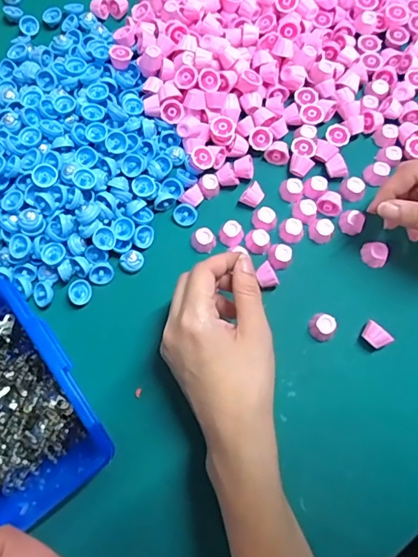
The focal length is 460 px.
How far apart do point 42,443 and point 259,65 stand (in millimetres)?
348

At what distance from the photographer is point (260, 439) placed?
298 mm

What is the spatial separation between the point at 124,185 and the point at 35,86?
0.415ft

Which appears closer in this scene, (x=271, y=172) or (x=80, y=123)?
(x=80, y=123)

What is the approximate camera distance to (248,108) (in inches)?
15.82

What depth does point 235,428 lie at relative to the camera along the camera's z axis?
0.296 m

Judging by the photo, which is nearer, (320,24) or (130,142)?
(130,142)

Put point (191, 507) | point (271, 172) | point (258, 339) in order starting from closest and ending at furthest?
point (258, 339), point (191, 507), point (271, 172)

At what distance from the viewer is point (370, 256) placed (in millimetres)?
391

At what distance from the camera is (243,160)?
390 mm

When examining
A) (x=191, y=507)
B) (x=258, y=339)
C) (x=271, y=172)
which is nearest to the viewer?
(x=258, y=339)

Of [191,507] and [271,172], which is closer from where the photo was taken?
[191,507]

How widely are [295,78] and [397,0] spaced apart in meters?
0.143

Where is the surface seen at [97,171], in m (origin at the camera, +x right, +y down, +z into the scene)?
(-0.093, -0.088, 0.363)

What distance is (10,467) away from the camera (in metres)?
0.314

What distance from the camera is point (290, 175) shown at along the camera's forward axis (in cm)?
40.7

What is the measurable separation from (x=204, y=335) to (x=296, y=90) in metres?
0.250

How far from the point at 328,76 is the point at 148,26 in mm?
173

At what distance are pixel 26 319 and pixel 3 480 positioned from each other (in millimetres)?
109

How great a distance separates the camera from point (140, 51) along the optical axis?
39.9 centimetres

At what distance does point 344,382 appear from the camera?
37.9 centimetres

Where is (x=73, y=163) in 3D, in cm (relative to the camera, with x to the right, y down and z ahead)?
(-11.3, -9.5, 36.2)

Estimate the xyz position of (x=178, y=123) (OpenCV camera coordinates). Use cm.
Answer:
(-2.7, -13.7, 38.9)
